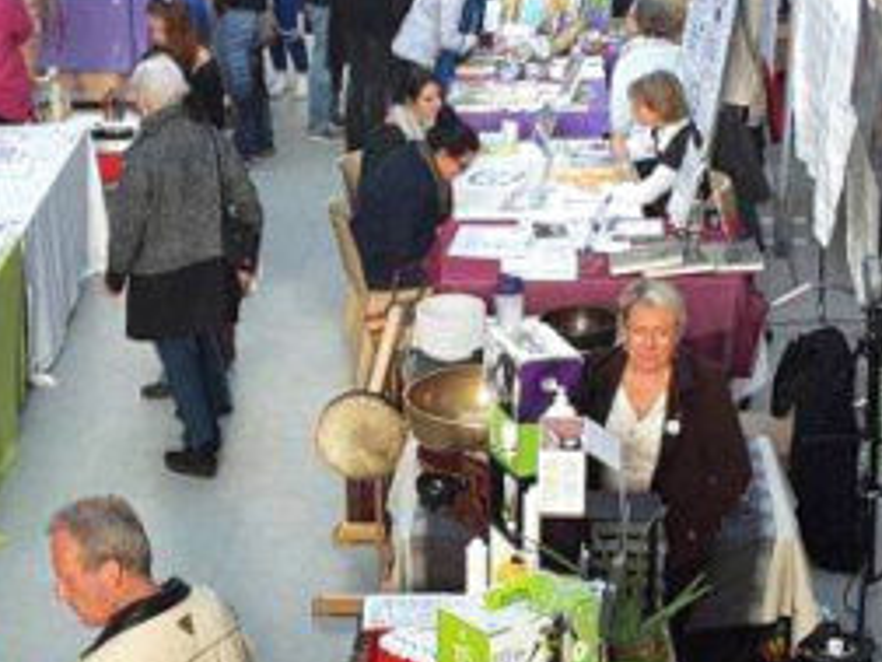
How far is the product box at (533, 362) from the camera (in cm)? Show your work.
Endpoints: (532, 315), (532, 422)
Physical span ≈ 24.2 cm
Apparent span = 422 - 315 = 107 px
Focal length ≈ 2290 px
Distance from the camera = focal length × physical span / apparent span = 2290 × 24.2 / 107 = 517.9 cm
